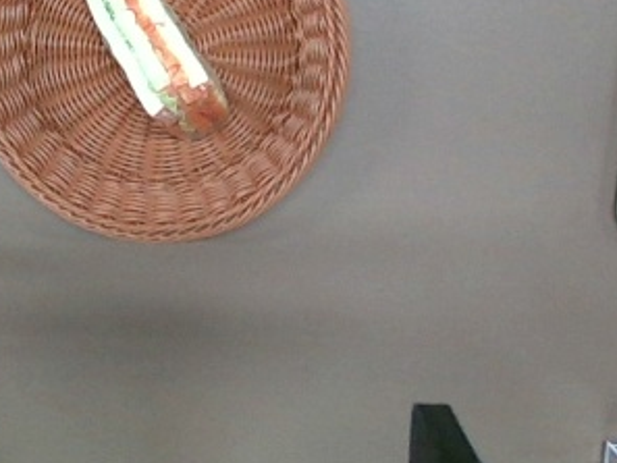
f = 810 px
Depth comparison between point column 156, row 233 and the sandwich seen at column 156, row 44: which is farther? point column 156, row 233
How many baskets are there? There is one basket.
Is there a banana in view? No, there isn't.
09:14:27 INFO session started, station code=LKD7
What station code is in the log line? LKD7
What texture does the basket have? It has a woven wicker texture.
